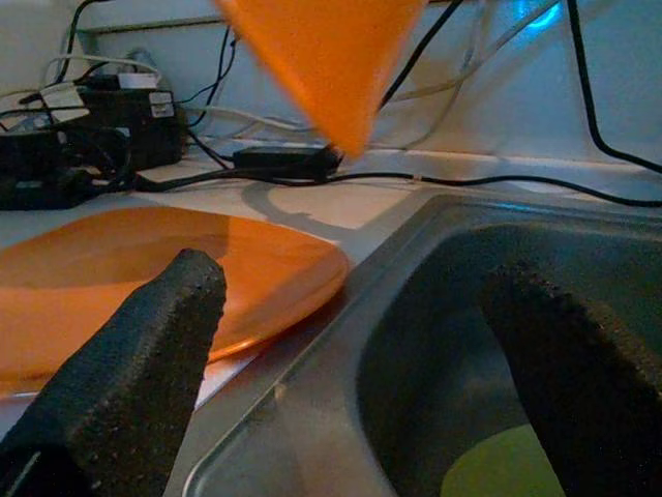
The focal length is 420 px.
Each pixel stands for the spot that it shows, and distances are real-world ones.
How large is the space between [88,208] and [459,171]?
0.43m

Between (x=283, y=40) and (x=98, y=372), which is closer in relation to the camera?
(x=98, y=372)

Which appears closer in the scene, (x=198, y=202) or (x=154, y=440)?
(x=154, y=440)

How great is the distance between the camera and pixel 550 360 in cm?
7.9

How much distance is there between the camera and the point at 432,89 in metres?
0.47

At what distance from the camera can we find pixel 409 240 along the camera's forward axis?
351 millimetres

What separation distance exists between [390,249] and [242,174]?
28.2cm

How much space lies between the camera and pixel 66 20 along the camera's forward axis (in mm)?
672

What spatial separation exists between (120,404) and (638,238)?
16.88 inches

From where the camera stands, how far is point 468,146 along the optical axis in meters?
0.49

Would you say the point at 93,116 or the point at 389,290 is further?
the point at 93,116

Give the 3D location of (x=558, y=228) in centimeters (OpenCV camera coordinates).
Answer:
(21.3, -1.6, 38.7)

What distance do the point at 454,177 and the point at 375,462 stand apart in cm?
40.4

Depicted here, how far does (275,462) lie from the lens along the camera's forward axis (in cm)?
14.5

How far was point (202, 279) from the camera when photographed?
0.09m

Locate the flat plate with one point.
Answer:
(123, 280)

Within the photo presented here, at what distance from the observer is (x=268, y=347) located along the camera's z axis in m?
0.21

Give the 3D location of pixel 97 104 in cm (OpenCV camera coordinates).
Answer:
(-32.5, -19.6, 57.1)
